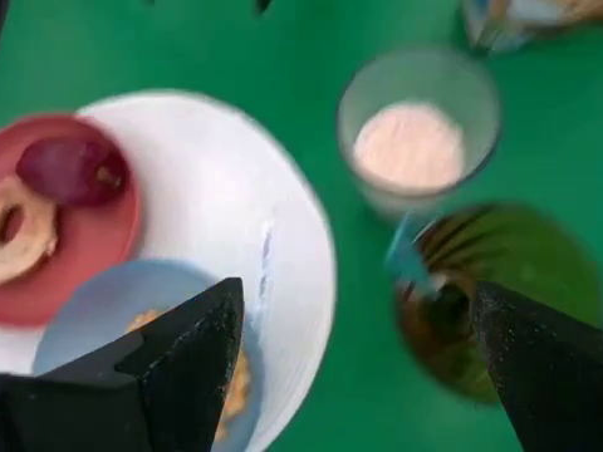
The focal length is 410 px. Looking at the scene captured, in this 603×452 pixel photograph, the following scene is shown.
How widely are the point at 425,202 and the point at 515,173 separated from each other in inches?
6.99

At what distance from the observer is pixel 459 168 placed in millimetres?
252

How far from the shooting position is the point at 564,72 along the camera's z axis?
35.4 cm

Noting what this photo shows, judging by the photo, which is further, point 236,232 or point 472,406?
point 236,232

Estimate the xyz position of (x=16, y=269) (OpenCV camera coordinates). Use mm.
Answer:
(-254, 39, 370)

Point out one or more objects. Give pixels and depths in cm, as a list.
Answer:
- blue-handled spoon (407, 255): 18.0 cm

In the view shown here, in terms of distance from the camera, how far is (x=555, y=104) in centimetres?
35.0

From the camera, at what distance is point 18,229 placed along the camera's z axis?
0.394 meters

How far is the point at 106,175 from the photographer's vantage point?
1.165 feet

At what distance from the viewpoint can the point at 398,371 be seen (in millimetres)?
326

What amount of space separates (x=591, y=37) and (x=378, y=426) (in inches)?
15.31

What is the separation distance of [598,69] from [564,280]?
0.274 m

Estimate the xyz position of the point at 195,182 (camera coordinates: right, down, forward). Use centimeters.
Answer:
(-10.1, -4.1, 39.3)

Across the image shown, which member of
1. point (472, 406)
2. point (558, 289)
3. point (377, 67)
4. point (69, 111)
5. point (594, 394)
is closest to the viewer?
point (594, 394)

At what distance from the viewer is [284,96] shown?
0.397 m

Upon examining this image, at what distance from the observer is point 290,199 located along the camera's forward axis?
37.3cm

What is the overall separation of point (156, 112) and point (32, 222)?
6.13 inches

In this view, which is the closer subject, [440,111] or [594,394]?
[594,394]
